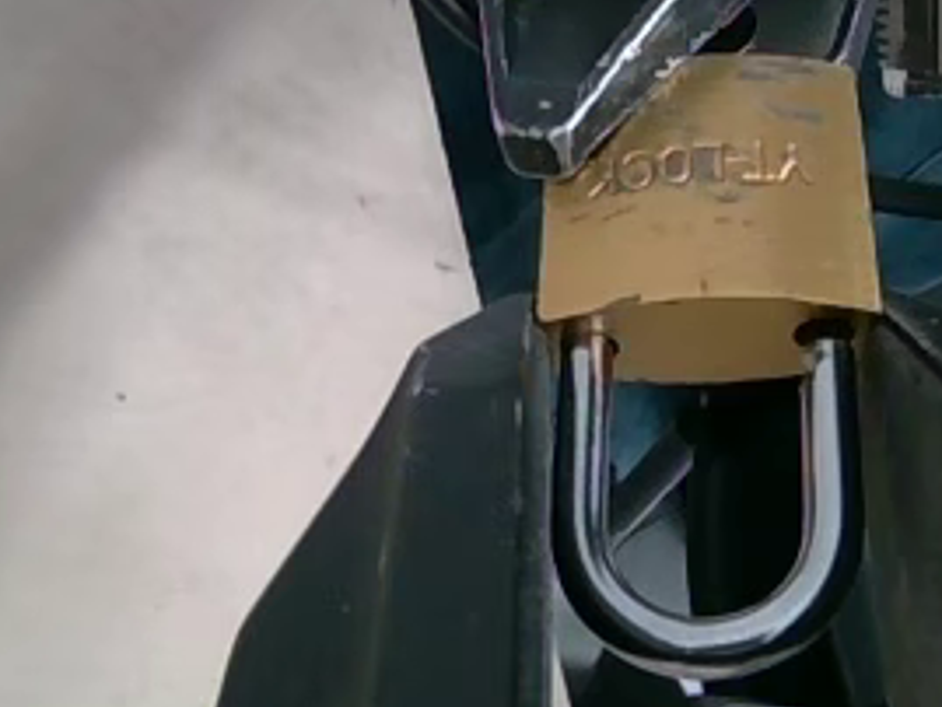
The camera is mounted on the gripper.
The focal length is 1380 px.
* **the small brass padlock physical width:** 2 cm.
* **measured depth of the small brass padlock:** 10 cm.
